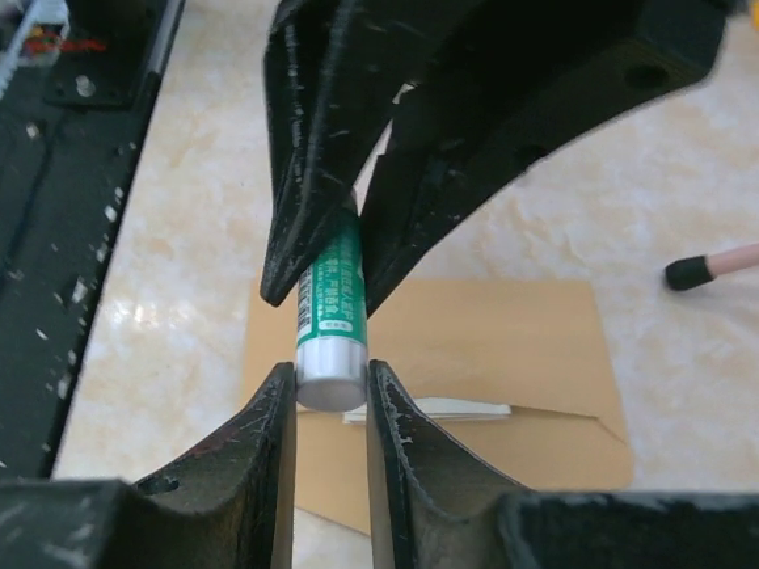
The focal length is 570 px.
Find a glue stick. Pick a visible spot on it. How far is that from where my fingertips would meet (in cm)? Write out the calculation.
Where the fingertips would meet: at (335, 376), depth ≈ 14.9 cm
Glue stick: at (332, 353), depth ≈ 14.0 cm
Forward = object depth - fingertip depth = 14.0 - 14.9 = -0.9 cm
Right of the fingertips ≈ 0.0 cm
Down from the fingertips ≈ -0.7 cm
Total distance = √(forward² + right² + down²) = √((-0.9)² + 0.0² + (-0.7)²) = 1.1 cm
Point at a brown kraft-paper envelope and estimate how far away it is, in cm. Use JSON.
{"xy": [483, 340], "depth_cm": 34.6}
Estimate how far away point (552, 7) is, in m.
0.12
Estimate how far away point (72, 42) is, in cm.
46.1
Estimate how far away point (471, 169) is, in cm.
13.6
